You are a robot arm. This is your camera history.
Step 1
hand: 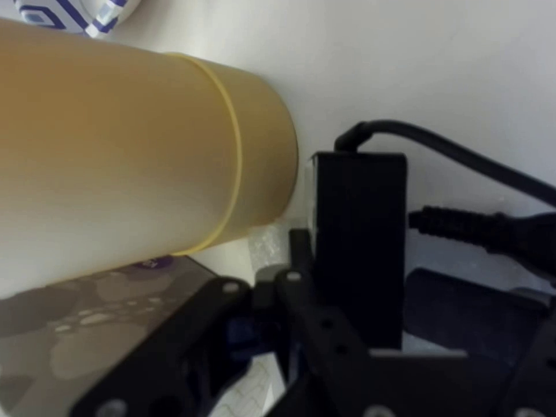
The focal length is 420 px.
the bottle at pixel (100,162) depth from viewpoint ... 12 cm
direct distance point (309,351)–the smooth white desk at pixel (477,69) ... 13 cm
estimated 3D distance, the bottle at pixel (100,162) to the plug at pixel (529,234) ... 13 cm
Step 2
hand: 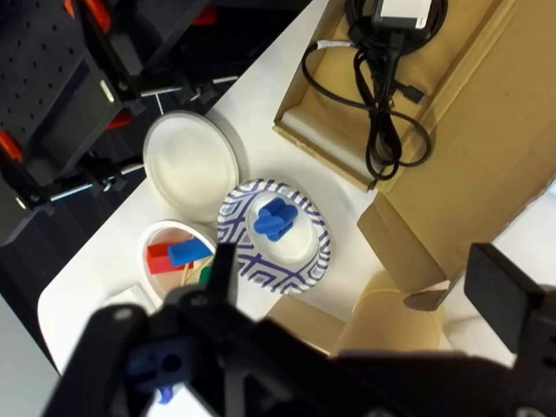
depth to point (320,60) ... 43 cm
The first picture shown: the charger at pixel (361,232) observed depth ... 14 cm
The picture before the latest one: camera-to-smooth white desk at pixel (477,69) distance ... 16 cm
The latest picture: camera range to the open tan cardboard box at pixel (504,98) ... 28 cm
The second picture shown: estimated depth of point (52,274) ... 215 cm
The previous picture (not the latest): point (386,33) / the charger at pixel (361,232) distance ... 9 cm
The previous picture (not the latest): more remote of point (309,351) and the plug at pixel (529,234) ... the plug at pixel (529,234)
